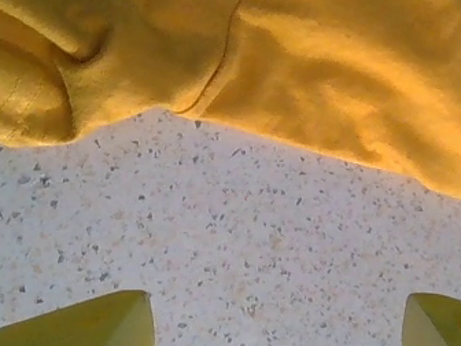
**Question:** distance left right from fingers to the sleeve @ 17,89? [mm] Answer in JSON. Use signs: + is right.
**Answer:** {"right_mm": -89}

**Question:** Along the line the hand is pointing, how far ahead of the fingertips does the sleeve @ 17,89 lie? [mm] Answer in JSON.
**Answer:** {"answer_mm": 96}

